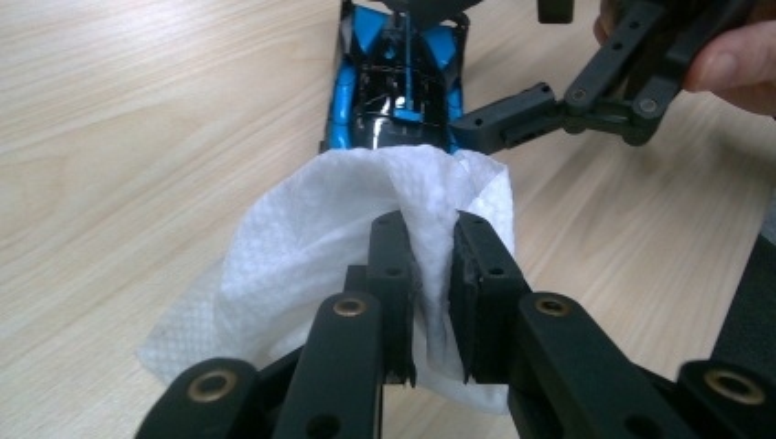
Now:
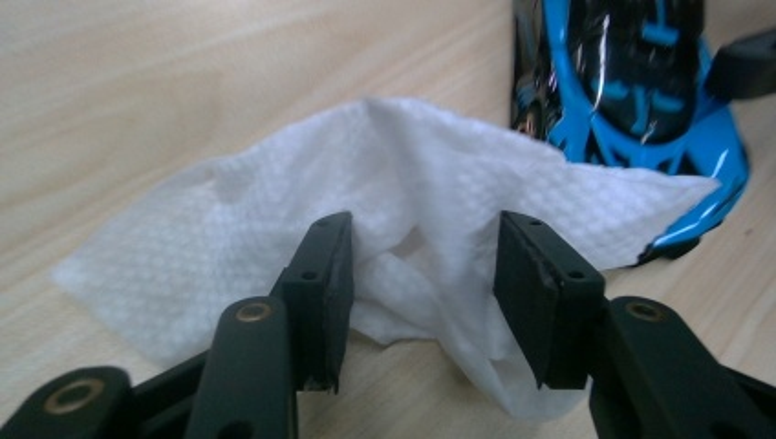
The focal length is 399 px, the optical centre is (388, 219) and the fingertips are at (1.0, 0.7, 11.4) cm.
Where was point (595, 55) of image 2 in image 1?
[369, 129]
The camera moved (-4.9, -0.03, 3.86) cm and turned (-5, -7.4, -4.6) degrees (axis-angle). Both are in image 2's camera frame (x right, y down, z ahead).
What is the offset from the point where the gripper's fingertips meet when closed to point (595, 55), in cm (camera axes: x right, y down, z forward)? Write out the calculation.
In image 1: (369, 129)
Lens distortion: small
Without the rotation = (369, 129) rotated by (5, 7.4, 4.6) degrees = (430, 92)
Parallax in x = 430 - 595 = -165 px
Pixels from centre = 430 - 388 = 42 px
Depth = (focal length * move right - pixels from centre * move ahead) / parallax = (399 * (-4.9) - 42 * 3.86) / (-165) = (-1955.1 - 162.12) / (-165) = -2117.22 / (-165) = 12.8 cm
Right of the camera = (x - centre x) * depth / focal length = (595 - 388) * 12.8 / 399 = 6.6 cm
Down from the camera = (y - centre y) * depth / focal length = (55 - 219) * 12.8 / 399 = -5.3 cm
Offset = (right, down, depth) - fingertips = (6.6, -5.3, 12.8) - (1.0, 0.7, 11.4) = (5.6, -6.0, 1.4) cm
Would the fingertips close on that exact spot? no
